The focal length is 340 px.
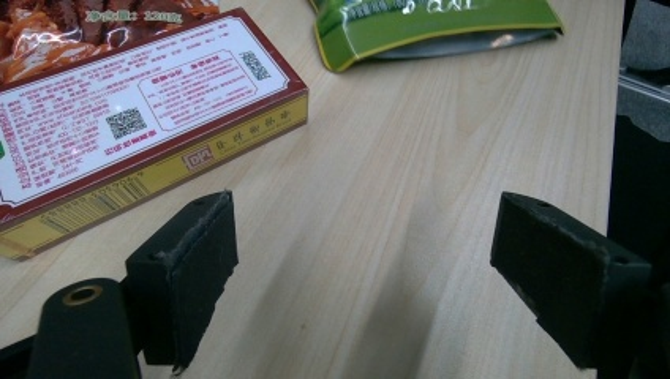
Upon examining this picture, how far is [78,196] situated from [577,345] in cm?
14.3

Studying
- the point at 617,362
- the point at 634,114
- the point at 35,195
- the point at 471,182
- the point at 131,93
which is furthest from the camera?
the point at 634,114

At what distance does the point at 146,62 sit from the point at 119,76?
0.012 meters

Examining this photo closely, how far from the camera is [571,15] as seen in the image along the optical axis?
0.693 feet

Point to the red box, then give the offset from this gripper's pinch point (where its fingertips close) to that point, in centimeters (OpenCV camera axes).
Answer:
(119, 135), offset (-8.6, -2.7, 0.8)

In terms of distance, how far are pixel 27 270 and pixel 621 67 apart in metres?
1.580

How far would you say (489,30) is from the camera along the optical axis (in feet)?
0.584

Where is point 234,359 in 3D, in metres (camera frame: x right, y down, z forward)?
(-0.033, 0.056, 0.113)

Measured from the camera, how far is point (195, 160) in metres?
0.132

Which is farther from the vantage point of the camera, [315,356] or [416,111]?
[416,111]

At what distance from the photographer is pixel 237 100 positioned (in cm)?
13.3

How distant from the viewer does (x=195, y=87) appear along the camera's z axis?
0.134 m

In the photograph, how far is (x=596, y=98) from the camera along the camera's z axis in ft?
0.590

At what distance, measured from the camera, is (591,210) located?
0.487ft

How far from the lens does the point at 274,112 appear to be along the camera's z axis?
139 mm

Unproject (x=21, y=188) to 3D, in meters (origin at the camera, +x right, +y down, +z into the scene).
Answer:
(-0.101, 0.000, 0.110)

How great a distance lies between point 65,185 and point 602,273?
146 mm
